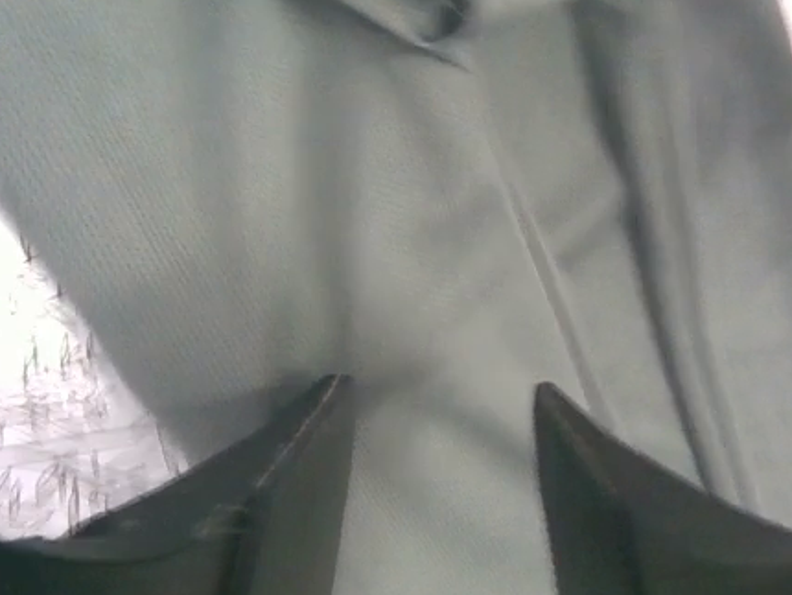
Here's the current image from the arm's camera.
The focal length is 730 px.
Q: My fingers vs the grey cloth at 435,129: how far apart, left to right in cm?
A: left by 0.1
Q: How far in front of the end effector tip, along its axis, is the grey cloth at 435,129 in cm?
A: 6.5
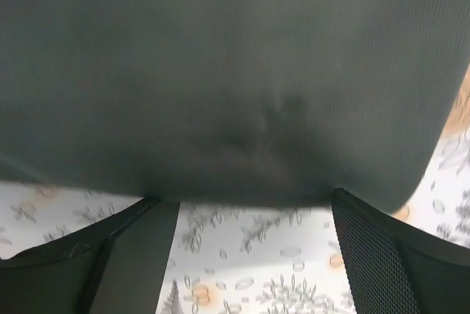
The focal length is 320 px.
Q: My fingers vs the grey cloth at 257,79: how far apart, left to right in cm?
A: right by 0.2
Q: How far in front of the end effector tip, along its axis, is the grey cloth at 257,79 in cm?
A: 2.3
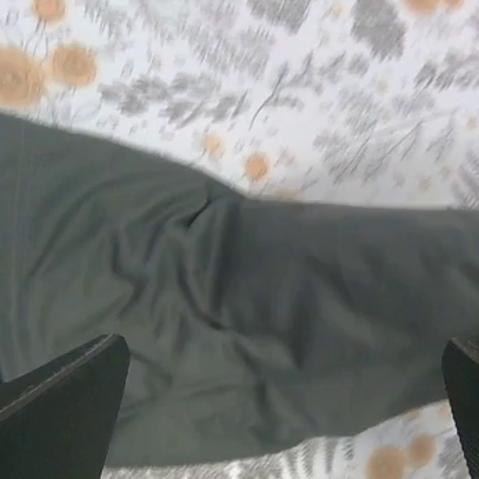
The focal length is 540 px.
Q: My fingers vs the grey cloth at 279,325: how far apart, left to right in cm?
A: left by 0.4
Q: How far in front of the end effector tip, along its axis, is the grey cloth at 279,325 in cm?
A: 13.8
